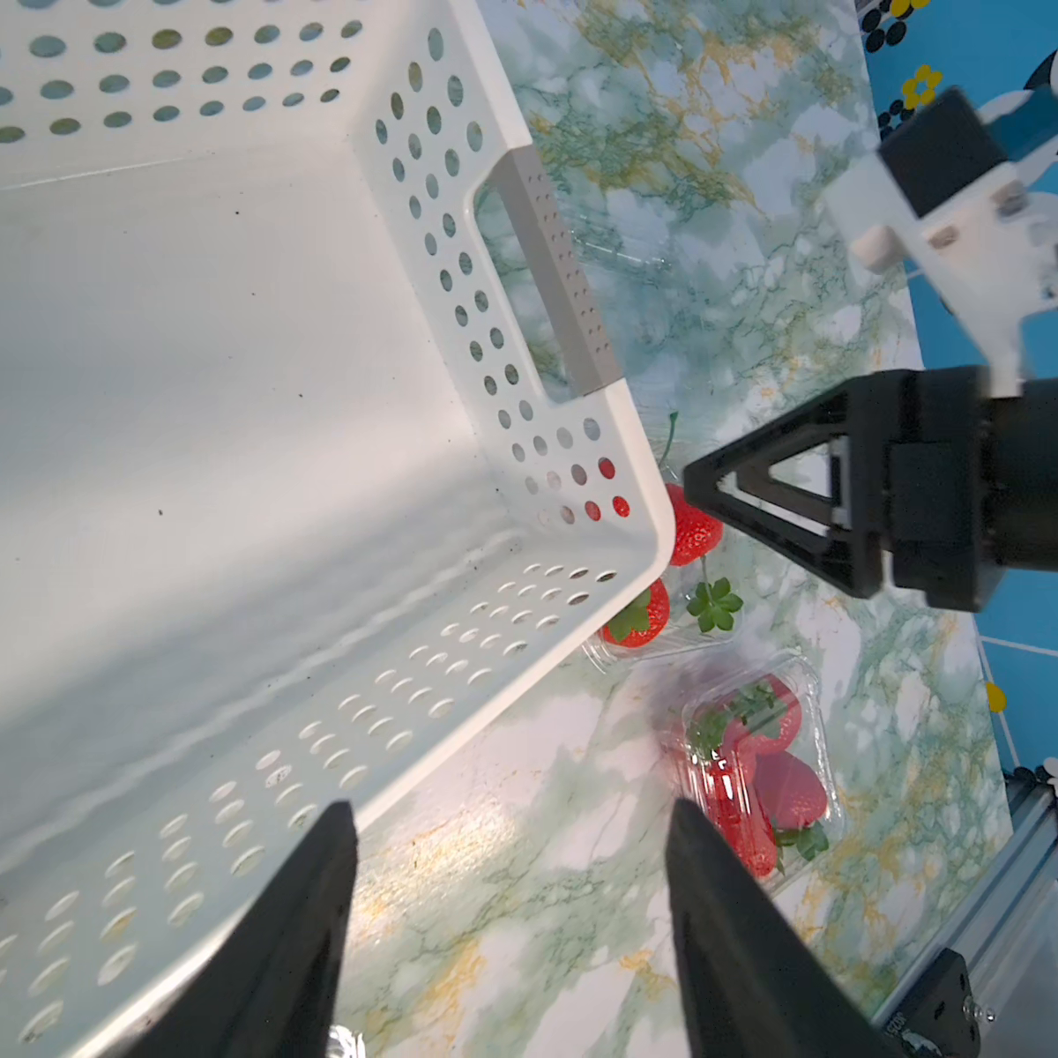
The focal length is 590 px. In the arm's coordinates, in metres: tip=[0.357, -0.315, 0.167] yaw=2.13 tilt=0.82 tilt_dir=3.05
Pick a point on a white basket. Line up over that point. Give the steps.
White basket: pixel (111, 538)
Where the gripper would land: (281, 702)
Gap right in the picture ≈ -0.058 m
Gap up in the picture ≈ 0.055 m
Picture right, in the arm's axes = (cos(yaw), sin(yaw)) = (cos(2.13), sin(2.13)) = (-0.531, 0.848)
Picture up, in the arm's axes = (-sin(yaw), cos(yaw)) = (-0.848, -0.531)
Move = gap right * picture right + gap up * picture up = -0.058 * (-0.531, 0.848) + 0.055 * (-0.848, -0.531) = (-0.016, -0.078) m
New position = tip + move = (0.357, -0.315) + (-0.016, -0.078) = (0.341, -0.393) m
Distance to move = sqrt((-0.016)^2 + (-0.078)^2) = 0.080 m
Lined up to begin with (within 0.02 m)? 0.080 >= 0.02, so no
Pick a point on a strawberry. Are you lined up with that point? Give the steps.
Strawberry: pixel (645, 619)
Where the gripper would land: (281, 702)
Gap right in the picture ≈ 0.159 m
Gap up in the picture ≈ 0.026 m
Picture right, in the arm's axes = (cos(yaw), sin(yaw)) = (cos(2.13), sin(2.13)) = (-0.531, 0.848)
Picture up, in the arm's axes = (-sin(yaw), cos(yaw)) = (-0.848, -0.531)
Move = gap right * picture right + gap up * picture up = 0.159 * (-0.531, 0.848) + 0.026 * (-0.848, -0.531) = (-0.106, 0.121) m
New position = tip + move = (0.357, -0.315) + (-0.106, 0.121) = (0.251, -0.194) m
Distance to move = sqrt((-0.106)^2 + 0.121^2) = 0.161 m
Lined up (within 0.02 m)? 0.161 >= 0.02, so no
